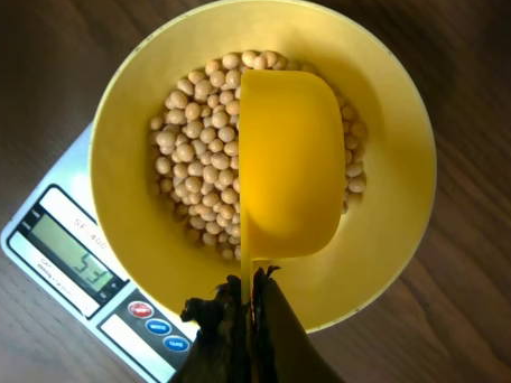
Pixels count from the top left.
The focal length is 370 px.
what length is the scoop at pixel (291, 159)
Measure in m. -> 0.056 m
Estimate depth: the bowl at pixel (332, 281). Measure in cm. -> 14.5 cm
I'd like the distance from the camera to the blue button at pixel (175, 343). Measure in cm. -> 20.9 cm
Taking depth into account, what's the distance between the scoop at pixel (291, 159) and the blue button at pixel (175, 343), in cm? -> 15.7 cm
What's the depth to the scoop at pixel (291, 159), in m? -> 0.100 m
